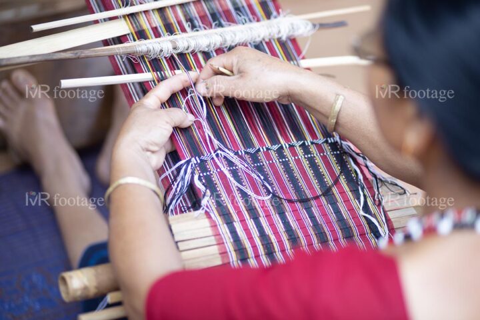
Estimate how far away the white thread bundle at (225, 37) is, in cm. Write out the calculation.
Edge pixels: (135, 50), (313, 23)
True size ≈ 25.5 cm
Size in pixels = √((313 − 135)² + (50 − 23)²) = 180 px
Focal length ≈ 1120 px
Distance from the camera = focal length × true size / size in pixels = 1120 × 25.5 / 180 = 158.7 cm
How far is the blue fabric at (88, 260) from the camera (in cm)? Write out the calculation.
Edge pixels: (91, 244), (96, 308)
True size ≈ 9.8 cm
Size in pixels = √((96 − 91)² + (308 − 244)²) = 64 px
Distance from the camera = focal length × true size / size in pixels = 1120 × 9.8 / 64 = 171.5 cm
